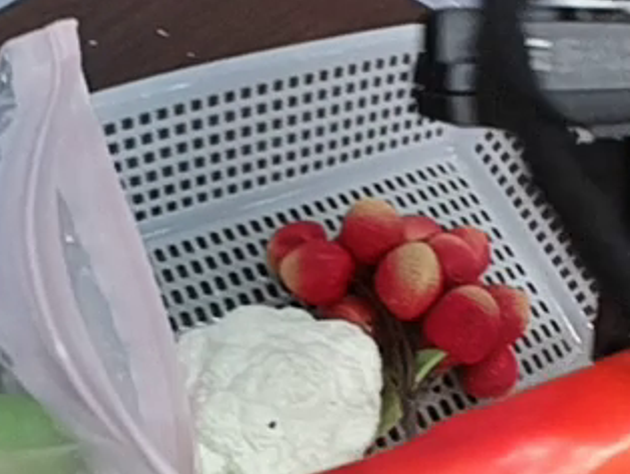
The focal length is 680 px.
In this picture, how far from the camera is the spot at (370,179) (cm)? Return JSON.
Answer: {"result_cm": 48.0}
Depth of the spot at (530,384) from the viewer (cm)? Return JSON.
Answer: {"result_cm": 41.5}
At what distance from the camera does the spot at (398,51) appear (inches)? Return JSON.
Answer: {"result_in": 16.6}
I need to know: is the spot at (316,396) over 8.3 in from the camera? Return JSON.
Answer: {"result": true}
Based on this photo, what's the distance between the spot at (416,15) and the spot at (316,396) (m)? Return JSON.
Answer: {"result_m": 0.419}
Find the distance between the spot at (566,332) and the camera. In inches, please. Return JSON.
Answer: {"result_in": 17.4}
